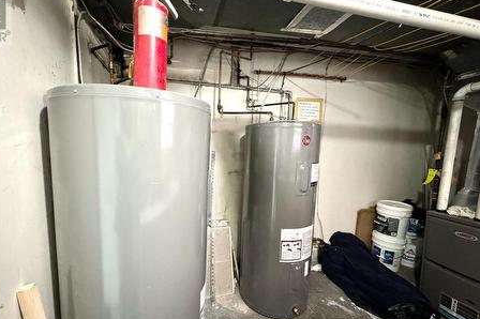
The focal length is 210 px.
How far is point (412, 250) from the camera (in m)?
2.156
